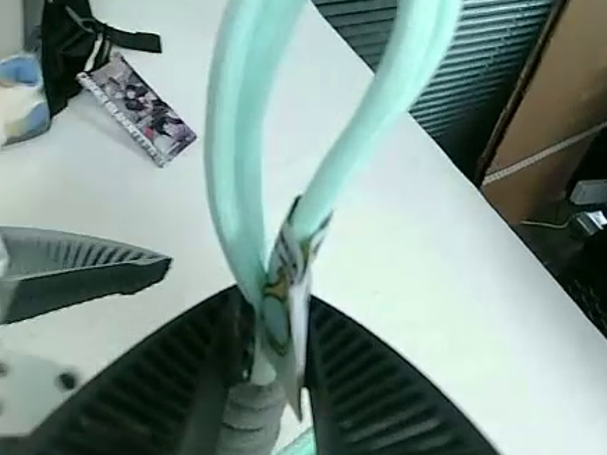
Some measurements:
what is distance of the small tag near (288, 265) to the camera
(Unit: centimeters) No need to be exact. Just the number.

12

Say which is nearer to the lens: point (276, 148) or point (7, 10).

point (7, 10)

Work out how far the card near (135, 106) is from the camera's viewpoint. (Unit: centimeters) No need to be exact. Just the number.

52

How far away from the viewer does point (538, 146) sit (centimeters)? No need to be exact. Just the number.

123

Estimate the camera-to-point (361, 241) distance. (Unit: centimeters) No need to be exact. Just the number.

52

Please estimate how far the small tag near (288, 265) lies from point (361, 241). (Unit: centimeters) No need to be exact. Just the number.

40

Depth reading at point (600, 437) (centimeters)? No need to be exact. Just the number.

46

